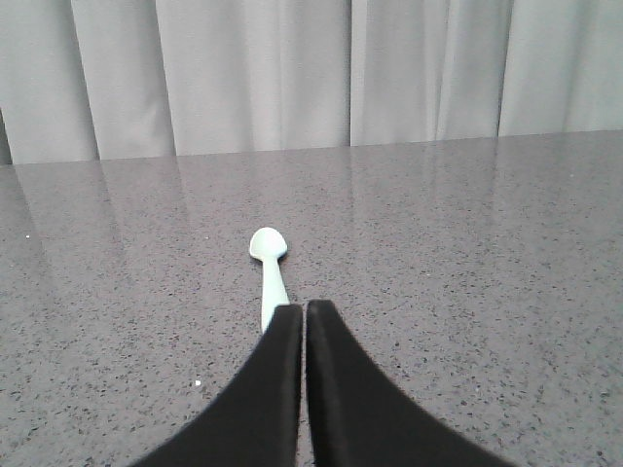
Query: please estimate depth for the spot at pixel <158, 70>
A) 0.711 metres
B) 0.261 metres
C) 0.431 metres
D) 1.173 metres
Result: A
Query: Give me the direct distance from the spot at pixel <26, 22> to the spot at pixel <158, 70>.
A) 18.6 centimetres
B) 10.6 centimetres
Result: A
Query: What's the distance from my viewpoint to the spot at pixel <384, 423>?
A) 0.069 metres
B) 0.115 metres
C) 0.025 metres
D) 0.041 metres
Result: A
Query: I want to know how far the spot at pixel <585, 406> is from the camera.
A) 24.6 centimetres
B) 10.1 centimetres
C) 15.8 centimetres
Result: A
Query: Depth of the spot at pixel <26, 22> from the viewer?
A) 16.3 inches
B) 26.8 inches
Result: B
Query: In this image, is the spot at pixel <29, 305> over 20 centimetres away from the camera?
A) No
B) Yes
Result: B
